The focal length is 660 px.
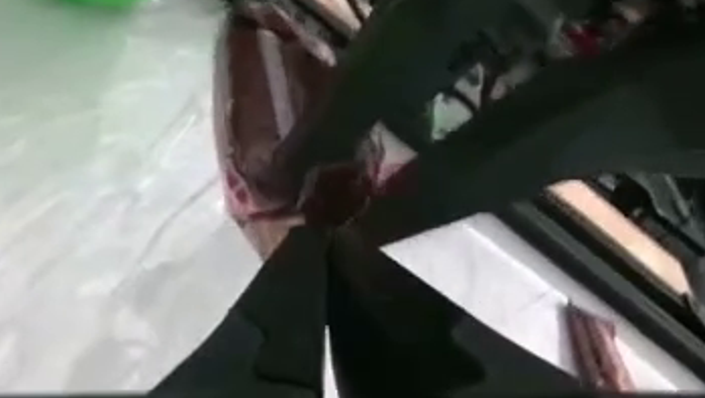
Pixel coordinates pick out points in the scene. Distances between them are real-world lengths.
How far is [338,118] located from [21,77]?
8.87 inches

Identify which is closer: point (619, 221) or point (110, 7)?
point (110, 7)

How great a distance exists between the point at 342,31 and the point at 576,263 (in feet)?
0.844

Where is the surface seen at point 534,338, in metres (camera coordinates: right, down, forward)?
(0.114, 0.088, 0.450)

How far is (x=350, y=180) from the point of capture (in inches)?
4.64

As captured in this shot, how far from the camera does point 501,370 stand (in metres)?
0.066

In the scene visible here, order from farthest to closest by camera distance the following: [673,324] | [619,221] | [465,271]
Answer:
[619,221] > [673,324] > [465,271]

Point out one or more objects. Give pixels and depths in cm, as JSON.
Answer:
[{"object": "crinkly maroon wrapper", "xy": [277, 130], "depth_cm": 12.3}]

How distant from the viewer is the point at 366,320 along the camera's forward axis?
0.259 ft

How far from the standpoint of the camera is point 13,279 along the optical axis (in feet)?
0.736

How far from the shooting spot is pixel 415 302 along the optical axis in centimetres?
8.1

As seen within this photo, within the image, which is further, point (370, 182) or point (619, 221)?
point (619, 221)

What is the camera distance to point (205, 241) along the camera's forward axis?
0.300 metres

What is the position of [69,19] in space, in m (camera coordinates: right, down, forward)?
(-0.149, -0.095, 0.324)

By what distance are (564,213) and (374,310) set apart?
52.6 centimetres

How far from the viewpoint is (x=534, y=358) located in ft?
0.231

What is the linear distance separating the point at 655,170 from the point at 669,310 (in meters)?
0.529

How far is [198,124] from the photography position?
0.346 m
